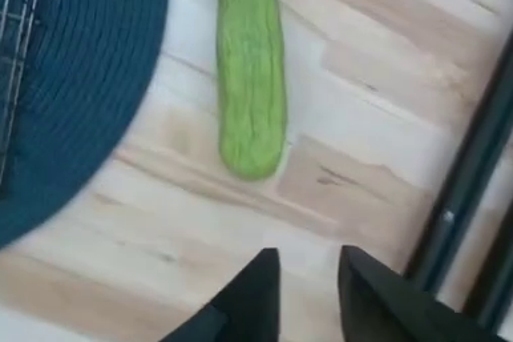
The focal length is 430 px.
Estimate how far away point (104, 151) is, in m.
0.263
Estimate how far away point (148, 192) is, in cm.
27.3
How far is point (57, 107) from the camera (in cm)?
25.7
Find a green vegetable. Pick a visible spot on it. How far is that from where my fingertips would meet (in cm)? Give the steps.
Where the fingertips would meet: at (310, 265), depth ≈ 10.9 cm
Green vegetable: at (250, 39), depth ≈ 23.4 cm
Forward = object depth - fingertip depth = 23.4 - 10.9 = 12.5 cm
Right of the fingertips ≈ -2.1 cm
Down from the fingertips ≈ -10.1 cm
Total distance = √(forward² + right² + down²) = √(12.5² + (-2.1)² + (-10.1)²) = 16.2 cm
